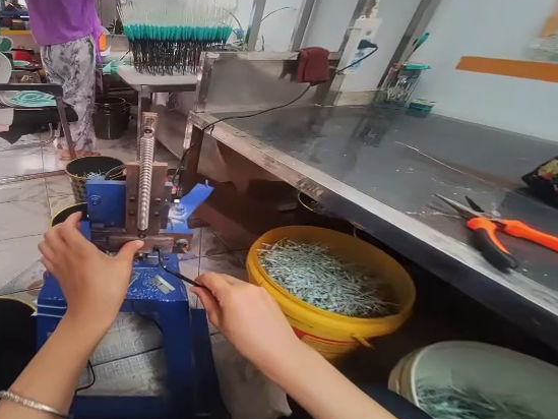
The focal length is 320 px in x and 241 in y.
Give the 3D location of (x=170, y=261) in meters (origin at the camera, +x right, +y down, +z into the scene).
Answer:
(-0.165, 0.114, 0.524)

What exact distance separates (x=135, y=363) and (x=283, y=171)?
736mm

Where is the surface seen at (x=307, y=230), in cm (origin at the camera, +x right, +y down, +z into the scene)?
(6.0, 6.5, 92.8)

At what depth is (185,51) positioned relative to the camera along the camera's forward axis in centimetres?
113.2

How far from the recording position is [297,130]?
1.120 m

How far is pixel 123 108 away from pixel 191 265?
1.482 metres

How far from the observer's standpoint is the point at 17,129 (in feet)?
3.875

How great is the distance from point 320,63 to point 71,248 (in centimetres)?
88.4

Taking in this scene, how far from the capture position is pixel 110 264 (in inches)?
12.10

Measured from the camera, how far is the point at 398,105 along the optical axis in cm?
119.3

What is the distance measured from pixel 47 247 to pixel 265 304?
0.761 feet

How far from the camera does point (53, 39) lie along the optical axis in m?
1.115

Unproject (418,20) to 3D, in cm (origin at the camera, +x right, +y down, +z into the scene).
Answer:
(38.4, -70.8, 104.3)

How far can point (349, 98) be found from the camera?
1.159 metres

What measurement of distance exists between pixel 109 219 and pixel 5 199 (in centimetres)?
126.5

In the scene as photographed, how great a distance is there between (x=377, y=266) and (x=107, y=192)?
74.0 cm

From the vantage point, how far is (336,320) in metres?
0.747

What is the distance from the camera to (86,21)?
1160 mm
